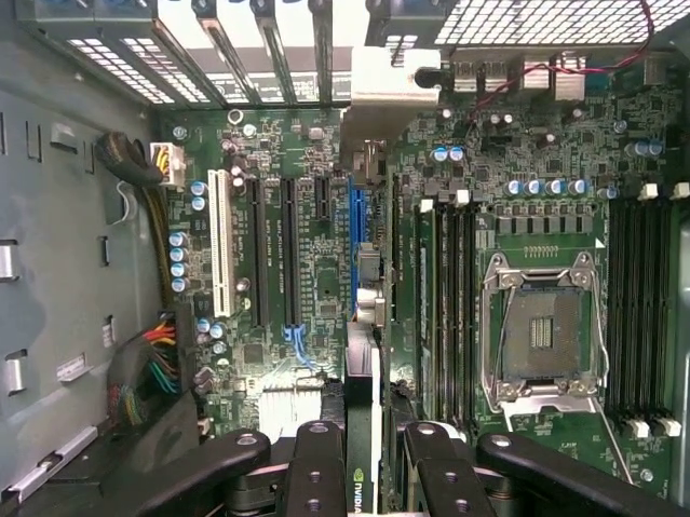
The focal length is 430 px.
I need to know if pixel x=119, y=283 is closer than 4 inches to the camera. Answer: no
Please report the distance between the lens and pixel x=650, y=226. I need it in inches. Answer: ~10 inches
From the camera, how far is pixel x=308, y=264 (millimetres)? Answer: ~263 millimetres
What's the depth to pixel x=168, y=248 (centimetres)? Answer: ~26 centimetres
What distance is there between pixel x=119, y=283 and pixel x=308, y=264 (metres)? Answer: ~0.10 metres
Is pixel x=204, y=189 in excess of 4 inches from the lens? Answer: yes
